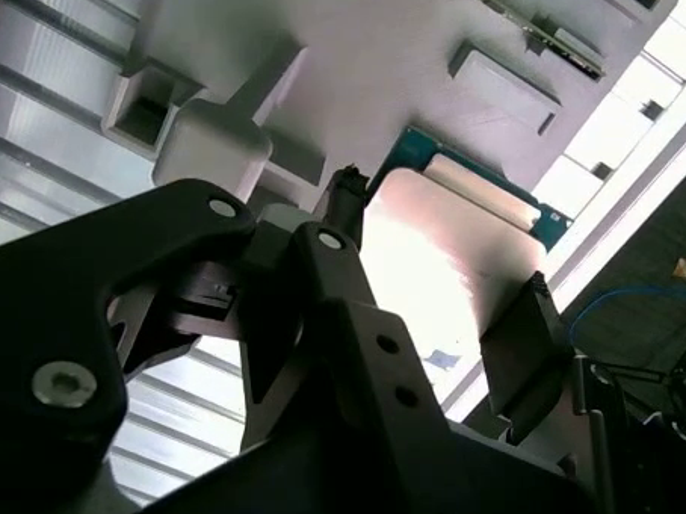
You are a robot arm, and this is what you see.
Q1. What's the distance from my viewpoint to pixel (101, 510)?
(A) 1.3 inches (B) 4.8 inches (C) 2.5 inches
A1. (C) 2.5 inches

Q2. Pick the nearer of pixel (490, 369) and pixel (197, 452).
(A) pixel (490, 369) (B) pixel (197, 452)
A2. (A) pixel (490, 369)

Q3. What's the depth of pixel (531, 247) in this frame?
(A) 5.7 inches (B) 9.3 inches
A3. (A) 5.7 inches

